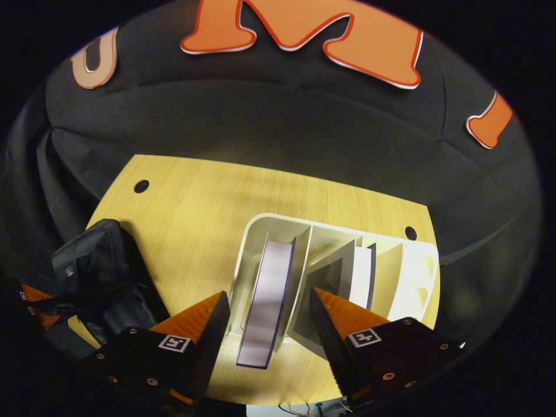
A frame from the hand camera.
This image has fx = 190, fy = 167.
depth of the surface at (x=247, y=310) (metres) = 0.310
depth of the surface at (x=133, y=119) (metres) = 0.315
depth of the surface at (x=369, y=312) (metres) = 0.095
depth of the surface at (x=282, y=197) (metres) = 0.481
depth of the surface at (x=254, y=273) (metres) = 0.355
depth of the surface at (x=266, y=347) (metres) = 0.122
